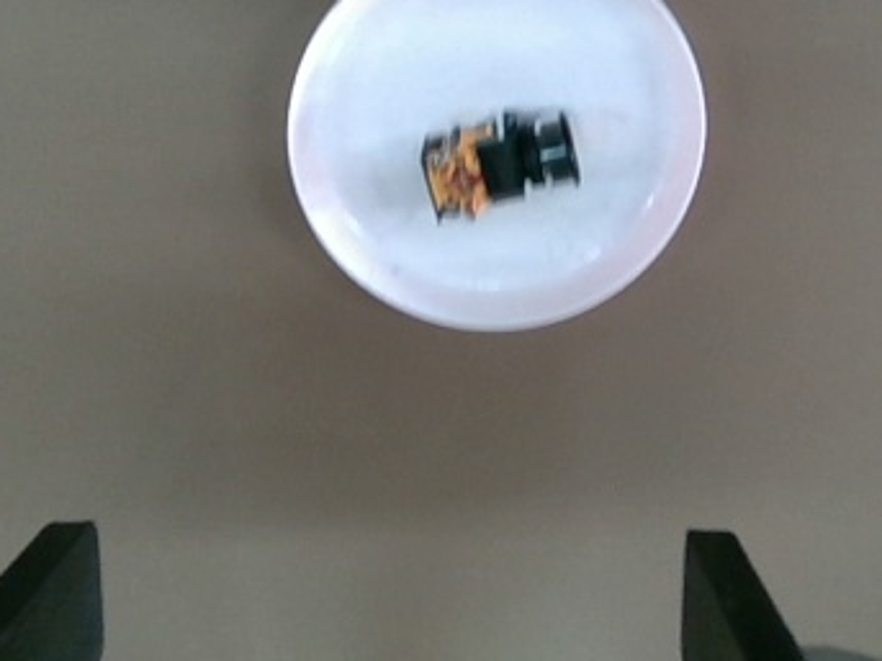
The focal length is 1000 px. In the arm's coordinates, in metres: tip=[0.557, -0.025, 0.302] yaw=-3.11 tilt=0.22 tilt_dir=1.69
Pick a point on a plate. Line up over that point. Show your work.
Plate: pixel (469, 27)
Going straight down, the gripper lands at: (420, 102)
Offset right in the picture ≈ 0.023 m
Offset up in the picture ≈ 0.034 m
Picture right, in the arm's axes = (cos(yaw), sin(yaw)) = (cos(-3.11), sin(-3.11)) = (-1.000, -0.032)
Picture up, in the arm's axes = (-sin(yaw), cos(yaw)) = (0.032, -1.000)
Move = offset right × picture right + offset up × picture up = 0.023 × (-1.000, -0.032) + 0.034 × (0.032, -1.000) = (-0.022, -0.035) m
New position = tip + move = (0.557, -0.025) + (-0.022, -0.035) = (0.535, -0.060) m
Length of the move = √((-0.022)² + (-0.035)²) = 0.041 m
Lined up before moving (within 0.02 m)? 0.041 ≥ 0.02, so no
